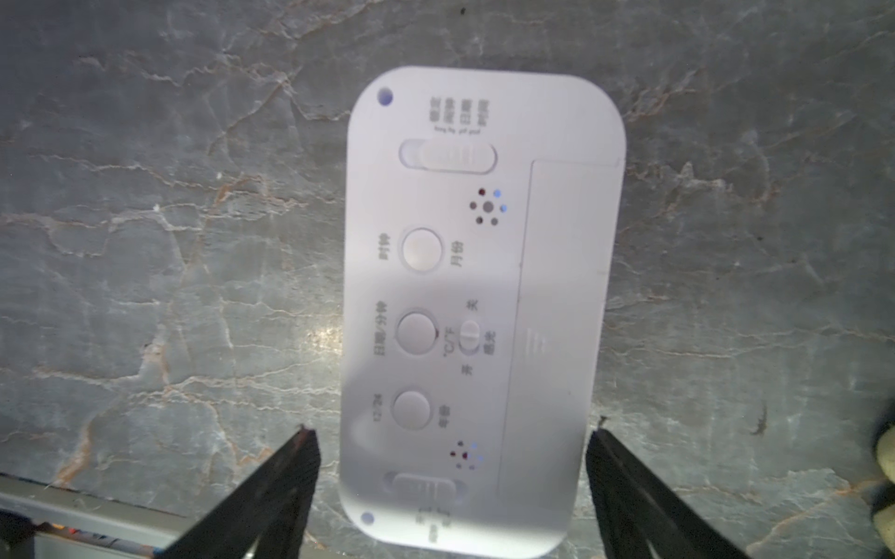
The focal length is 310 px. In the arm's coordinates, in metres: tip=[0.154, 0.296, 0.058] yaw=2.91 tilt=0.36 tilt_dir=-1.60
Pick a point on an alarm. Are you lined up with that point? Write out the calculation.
Alarm: pixel (483, 299)
Where the gripper would land: (452, 447)
Error right in the picture ≈ 0.008 m
Error up in the picture ≈ 0.044 m
Picture right, in the arm's axes = (cos(yaw), sin(yaw)) = (cos(2.91), sin(2.91)) = (-0.973, 0.230)
Picture up, in the arm's axes = (-sin(yaw), cos(yaw)) = (-0.230, -0.973)
Move = error right · picture right + error up · picture up = 0.008 · (-0.973, 0.230) + 0.044 · (-0.230, -0.973) = (-0.018, -0.041) m
Target = tip + move = (0.154, 0.296) + (-0.018, -0.041) = (0.136, 0.255) m
Distance to move = √((-0.018)² + (-0.041)²) = 0.045 m
Lined up (within 0.02 m)? 0.045 ≥ 0.02, so no
